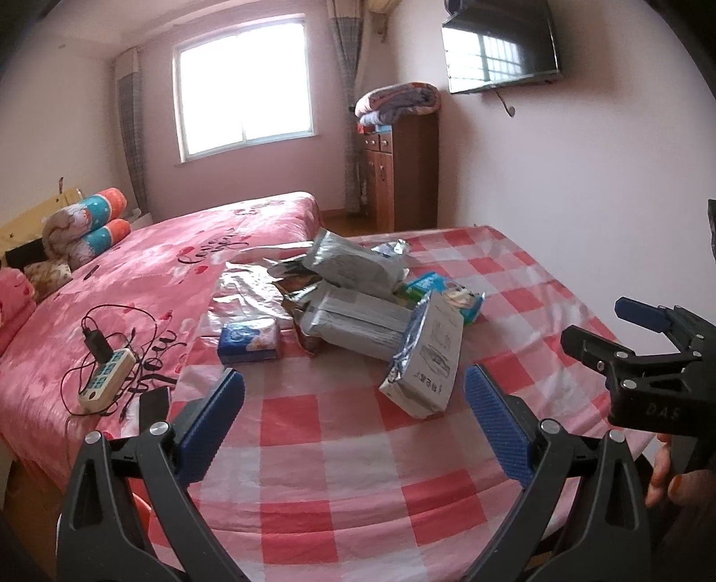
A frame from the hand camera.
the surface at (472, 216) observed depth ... 1.28 m
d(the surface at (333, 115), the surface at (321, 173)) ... 0.60 m
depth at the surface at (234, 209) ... 1.46 m
